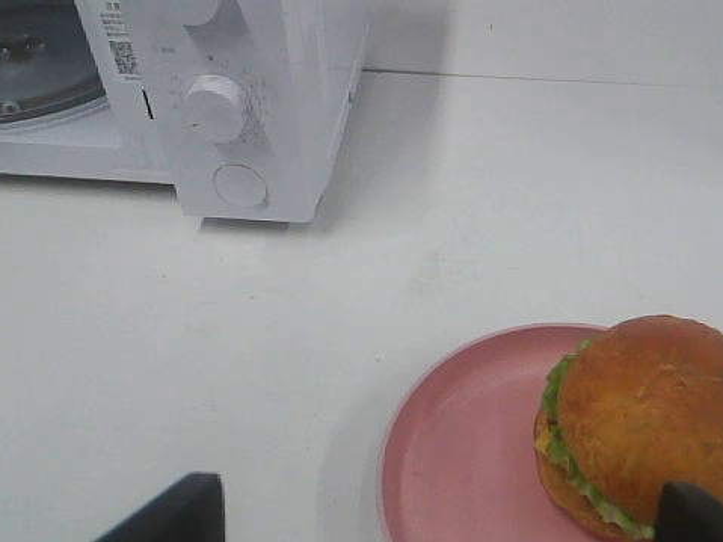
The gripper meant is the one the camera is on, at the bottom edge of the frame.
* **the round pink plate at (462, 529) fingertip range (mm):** 268
